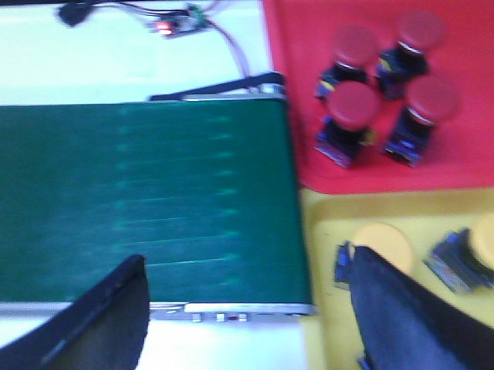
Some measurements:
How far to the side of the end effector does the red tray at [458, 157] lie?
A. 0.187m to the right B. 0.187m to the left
A

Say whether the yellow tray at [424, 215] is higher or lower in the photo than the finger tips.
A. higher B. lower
A

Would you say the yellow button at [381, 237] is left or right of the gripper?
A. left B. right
B

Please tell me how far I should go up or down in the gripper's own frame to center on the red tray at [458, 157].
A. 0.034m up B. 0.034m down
B

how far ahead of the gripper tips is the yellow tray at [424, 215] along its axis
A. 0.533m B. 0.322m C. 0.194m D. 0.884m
C

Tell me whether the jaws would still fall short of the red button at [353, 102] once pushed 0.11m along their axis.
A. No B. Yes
B

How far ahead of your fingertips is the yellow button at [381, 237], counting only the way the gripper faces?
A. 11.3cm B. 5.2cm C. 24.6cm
A

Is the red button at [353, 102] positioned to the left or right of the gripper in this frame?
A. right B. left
A

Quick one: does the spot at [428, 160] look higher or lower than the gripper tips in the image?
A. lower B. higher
B

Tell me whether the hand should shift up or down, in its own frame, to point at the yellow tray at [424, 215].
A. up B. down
B

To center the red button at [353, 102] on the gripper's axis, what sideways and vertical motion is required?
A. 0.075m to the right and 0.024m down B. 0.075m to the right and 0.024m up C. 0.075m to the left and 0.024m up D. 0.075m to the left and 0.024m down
B

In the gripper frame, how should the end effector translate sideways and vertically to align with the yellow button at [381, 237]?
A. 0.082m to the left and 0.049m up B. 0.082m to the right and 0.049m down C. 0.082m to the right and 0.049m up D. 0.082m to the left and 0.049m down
B

